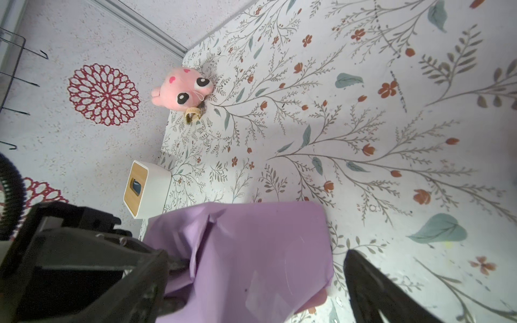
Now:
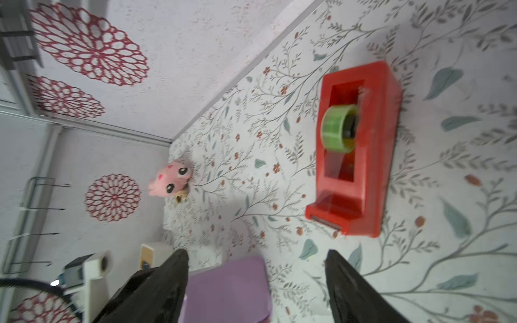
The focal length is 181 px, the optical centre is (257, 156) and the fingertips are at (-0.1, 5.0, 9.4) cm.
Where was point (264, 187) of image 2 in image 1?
[350, 118]
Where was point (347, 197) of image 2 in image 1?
out of view
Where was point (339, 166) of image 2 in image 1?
out of view
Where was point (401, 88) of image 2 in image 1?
out of view
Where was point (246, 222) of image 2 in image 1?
[298, 163]
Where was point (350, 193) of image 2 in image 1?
out of view
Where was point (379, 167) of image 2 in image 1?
out of view
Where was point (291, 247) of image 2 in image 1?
[391, 217]
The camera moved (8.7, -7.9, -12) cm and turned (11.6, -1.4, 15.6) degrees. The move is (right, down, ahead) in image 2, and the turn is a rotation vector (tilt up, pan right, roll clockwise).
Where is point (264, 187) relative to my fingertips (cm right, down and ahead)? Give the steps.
Match in image 1: (350, 118)
Lens distortion: small
Without the rotation = (350, 118) rotated by (-11.6, 1.4, -15.6) degrees = (344, 131)
Disparity in x = 344 − 264 = 80 px
Pixels from centre = 344 − 257 = 87 px
Depth = (focal length × move right − pixels from centre × move ahead) / disparity = (181 × 8.7 − 87 × (-12)) / 80 = (1574.7 − (-1044)) / 80 = 2618.7 / 80 = 32.7 cm
Right of the camera ≈ 1.3 cm
Down from the camera ≈ 5.1 cm
Offset = (right, down, depth) − fingertips = (1.3, 5.1, 32.7) − (-0.1, 5.0, 9.4) = (1.4, 0.1, 23.3) cm
If I closed now, would that point be between the fingertips? no
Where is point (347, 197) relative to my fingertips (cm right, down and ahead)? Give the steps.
Match in image 1: out of view, so can't triangulate
Depth ≈ 17.4 cm
Right of the camera ≈ 8.7 cm
Down from the camera ≈ 3.6 cm
Offset = (right, down, depth) − fingertips = (8.7, 3.6, 17.4) − (-0.1, 5.0, 9.4) = (8.8, -1.4, 8.0) cm
If I closed now, would that point be between the fingertips? no
